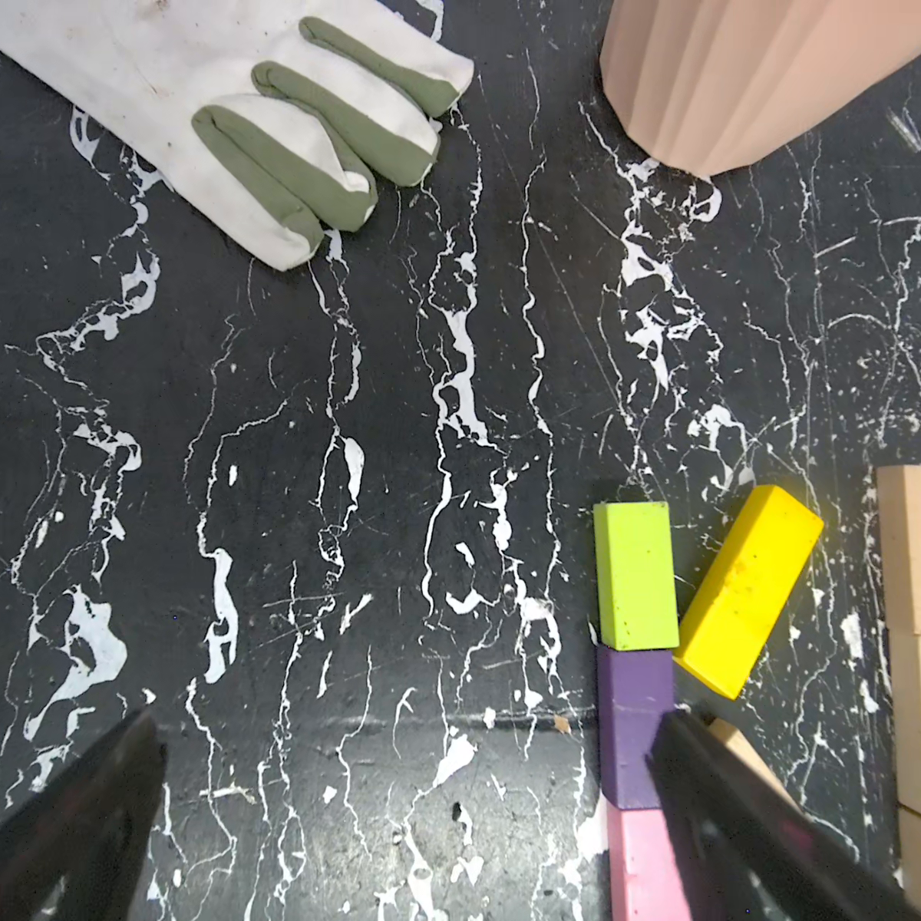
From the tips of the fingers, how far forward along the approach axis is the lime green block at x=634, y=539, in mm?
128 mm
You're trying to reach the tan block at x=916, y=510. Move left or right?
right
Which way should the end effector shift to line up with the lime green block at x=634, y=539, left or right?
right
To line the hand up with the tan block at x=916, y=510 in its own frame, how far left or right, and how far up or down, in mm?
242 mm right, 48 mm down
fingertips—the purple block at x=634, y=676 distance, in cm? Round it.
17 cm
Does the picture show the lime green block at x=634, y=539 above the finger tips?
yes
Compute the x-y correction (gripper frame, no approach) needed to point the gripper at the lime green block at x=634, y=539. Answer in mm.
98 mm right, 50 mm down
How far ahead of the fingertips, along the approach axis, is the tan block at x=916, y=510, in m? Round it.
0.15 m
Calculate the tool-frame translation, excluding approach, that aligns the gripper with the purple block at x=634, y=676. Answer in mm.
95 mm right, 96 mm down
